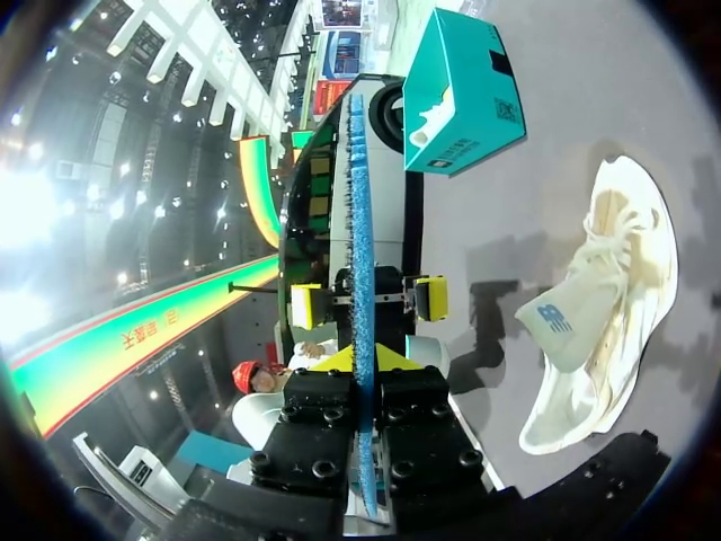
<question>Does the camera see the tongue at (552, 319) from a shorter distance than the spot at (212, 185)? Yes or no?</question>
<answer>Yes.</answer>
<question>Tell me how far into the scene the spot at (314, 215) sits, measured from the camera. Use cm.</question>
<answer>274.8 centimeters.</answer>
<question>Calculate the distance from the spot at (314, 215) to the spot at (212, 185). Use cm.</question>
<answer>408.4 centimeters.</answer>
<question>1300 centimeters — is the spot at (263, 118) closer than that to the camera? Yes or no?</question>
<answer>Yes.</answer>
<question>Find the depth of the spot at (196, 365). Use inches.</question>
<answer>163.1 inches.</answer>
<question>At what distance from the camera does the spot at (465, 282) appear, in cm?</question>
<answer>55.3 centimeters.</answer>
